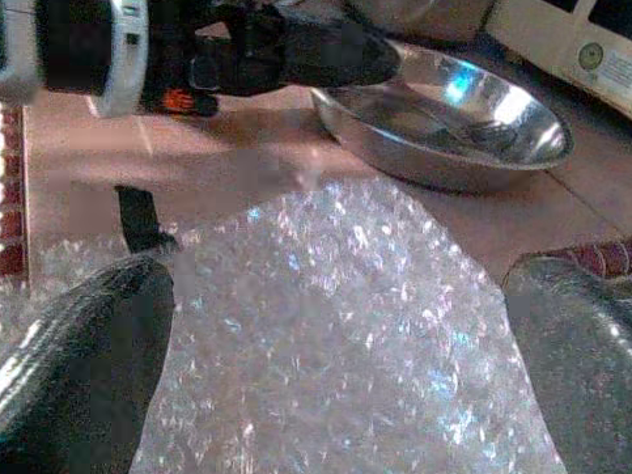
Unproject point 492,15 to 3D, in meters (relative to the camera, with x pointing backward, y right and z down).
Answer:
(-0.473, 0.160, -0.201)

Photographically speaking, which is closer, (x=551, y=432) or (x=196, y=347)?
(x=551, y=432)

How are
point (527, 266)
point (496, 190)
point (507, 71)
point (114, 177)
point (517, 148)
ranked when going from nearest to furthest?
point (527, 266)
point (114, 177)
point (496, 190)
point (517, 148)
point (507, 71)

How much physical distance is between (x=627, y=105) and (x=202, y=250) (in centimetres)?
34.0

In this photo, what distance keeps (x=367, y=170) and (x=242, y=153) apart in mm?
67

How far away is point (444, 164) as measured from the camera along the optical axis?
0.255 meters

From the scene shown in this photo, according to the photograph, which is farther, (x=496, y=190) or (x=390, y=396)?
(x=496, y=190)

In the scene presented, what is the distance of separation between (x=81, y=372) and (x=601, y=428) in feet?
0.228

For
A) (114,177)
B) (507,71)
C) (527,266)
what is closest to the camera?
(527,266)

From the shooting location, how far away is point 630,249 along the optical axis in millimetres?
281

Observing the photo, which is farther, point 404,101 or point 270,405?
point 404,101

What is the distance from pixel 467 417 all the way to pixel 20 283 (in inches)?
5.34

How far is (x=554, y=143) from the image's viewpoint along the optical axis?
304 millimetres

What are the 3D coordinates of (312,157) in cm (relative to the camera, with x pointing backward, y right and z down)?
(-28.1, -0.2, -4.3)

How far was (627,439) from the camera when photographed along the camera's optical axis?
0.065 meters

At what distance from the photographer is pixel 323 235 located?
0.589 ft

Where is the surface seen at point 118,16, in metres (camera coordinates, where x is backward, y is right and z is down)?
(-0.193, -0.073, -0.081)

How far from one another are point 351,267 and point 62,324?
107 millimetres

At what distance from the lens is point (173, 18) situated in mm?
214

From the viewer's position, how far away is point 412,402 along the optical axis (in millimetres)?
127

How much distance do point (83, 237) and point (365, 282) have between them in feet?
0.355

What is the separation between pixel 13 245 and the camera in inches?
7.29

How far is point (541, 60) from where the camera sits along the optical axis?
1.404ft
